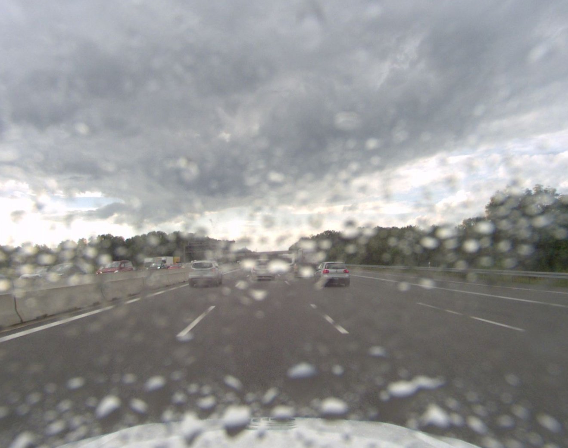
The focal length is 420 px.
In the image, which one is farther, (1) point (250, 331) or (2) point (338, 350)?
(1) point (250, 331)

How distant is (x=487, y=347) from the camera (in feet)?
23.6

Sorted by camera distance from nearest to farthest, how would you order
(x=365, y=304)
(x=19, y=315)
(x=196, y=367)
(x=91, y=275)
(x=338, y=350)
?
(x=196, y=367) < (x=338, y=350) < (x=19, y=315) < (x=365, y=304) < (x=91, y=275)

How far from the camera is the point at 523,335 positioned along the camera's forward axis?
329 inches

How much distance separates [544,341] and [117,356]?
298 inches

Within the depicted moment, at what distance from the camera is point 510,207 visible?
42835 millimetres

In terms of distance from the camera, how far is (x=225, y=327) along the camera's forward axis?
9.53 metres

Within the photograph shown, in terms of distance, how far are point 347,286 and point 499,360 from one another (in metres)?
17.9

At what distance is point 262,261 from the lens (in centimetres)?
3223

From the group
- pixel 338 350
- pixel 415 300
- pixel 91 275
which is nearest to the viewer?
pixel 338 350

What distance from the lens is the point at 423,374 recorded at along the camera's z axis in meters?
5.57

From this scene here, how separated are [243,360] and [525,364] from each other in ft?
13.4

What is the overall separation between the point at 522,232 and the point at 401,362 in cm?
4235

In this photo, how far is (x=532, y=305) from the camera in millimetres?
13549

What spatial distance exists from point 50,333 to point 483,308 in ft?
38.9

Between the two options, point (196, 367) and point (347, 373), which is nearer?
point (347, 373)

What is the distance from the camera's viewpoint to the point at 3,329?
31.6 ft

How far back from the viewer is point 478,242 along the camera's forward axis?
65.9 m

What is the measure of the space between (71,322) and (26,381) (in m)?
5.85

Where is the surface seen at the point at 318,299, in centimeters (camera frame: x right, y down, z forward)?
(129, 298, 1634)

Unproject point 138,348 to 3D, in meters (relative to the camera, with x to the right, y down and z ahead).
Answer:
(-2.69, 2.25, 7.31)

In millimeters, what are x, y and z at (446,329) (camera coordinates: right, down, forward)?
(3491, 2295, 9196)

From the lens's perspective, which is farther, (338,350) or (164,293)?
(164,293)
